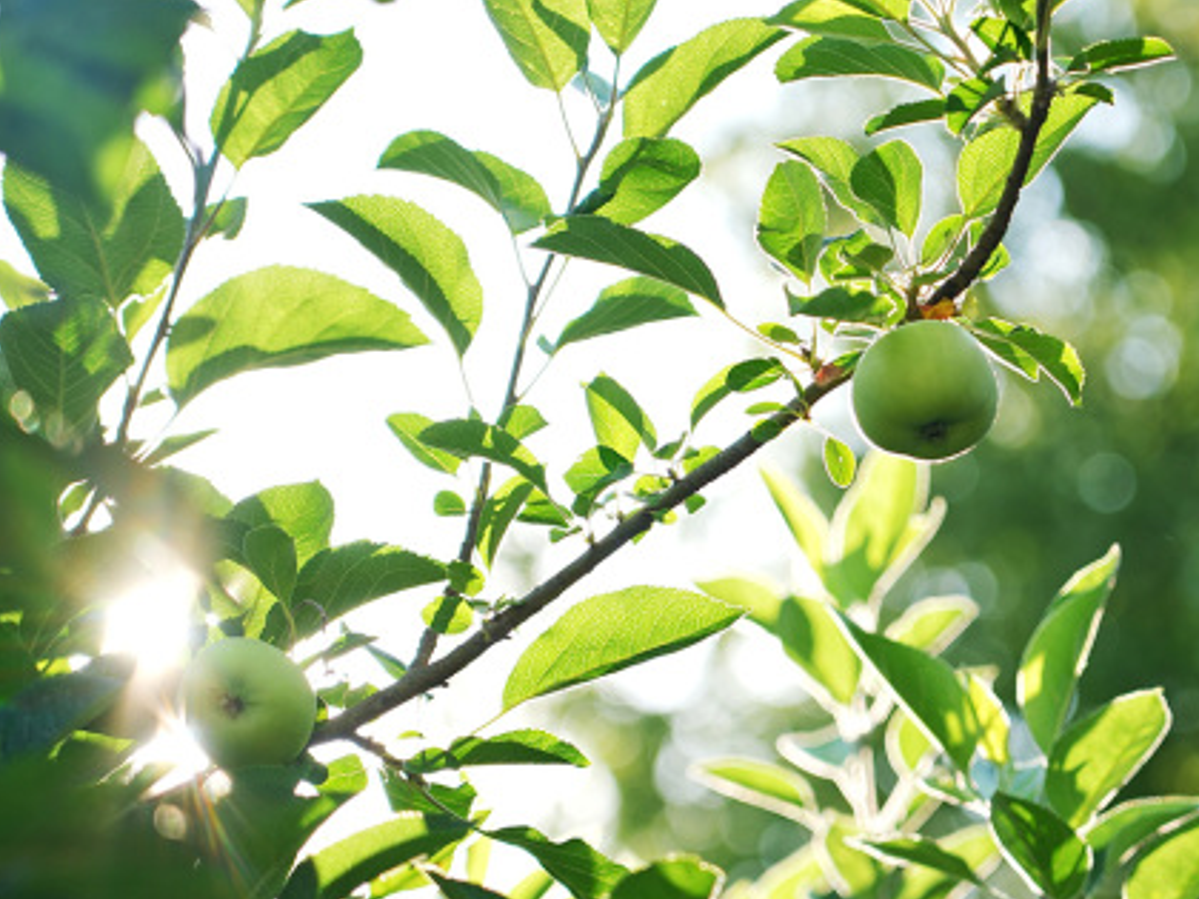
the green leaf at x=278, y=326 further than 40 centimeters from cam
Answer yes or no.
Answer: Yes.
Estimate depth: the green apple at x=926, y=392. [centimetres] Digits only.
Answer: 67.8
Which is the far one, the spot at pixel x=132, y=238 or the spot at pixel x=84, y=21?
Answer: spot at pixel x=132, y=238
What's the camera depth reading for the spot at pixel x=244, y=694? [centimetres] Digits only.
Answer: 61.2
